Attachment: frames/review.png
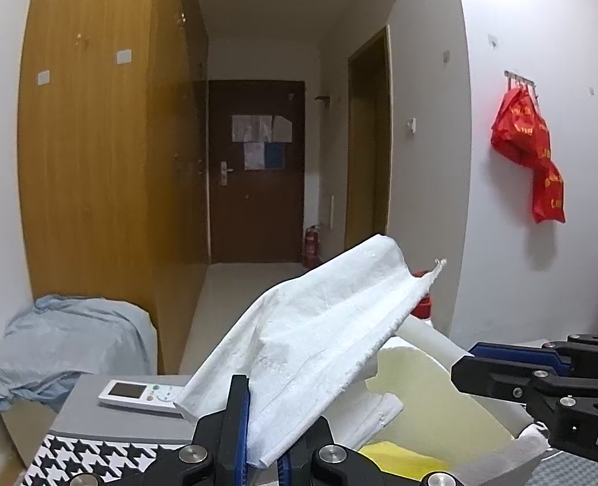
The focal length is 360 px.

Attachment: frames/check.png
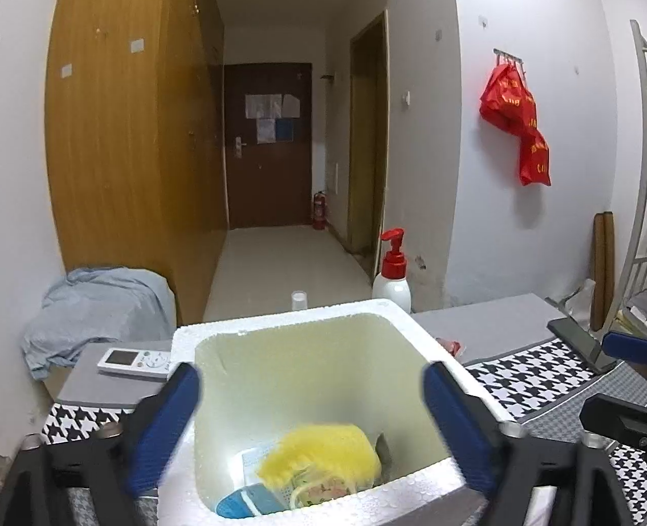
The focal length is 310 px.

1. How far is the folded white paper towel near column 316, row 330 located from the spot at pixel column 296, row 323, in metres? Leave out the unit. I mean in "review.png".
0.009
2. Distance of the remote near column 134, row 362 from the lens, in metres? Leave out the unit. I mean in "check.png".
0.372
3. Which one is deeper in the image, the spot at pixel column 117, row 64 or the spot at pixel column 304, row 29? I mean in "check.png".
spot at pixel column 304, row 29
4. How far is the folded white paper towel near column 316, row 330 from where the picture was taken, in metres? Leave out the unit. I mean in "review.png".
0.114
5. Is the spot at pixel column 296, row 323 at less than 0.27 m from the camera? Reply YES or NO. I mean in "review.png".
YES
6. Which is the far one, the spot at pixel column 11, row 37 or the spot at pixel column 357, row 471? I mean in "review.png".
spot at pixel column 11, row 37
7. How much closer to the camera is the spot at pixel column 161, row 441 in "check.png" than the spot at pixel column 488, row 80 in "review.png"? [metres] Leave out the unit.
1.189
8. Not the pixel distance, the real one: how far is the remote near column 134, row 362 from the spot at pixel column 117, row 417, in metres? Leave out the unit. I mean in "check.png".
0.095
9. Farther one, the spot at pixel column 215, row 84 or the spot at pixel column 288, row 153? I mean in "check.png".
spot at pixel column 288, row 153
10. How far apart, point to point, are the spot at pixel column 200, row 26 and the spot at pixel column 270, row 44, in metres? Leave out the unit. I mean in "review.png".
1.094
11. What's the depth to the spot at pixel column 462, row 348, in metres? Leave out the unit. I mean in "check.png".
0.440
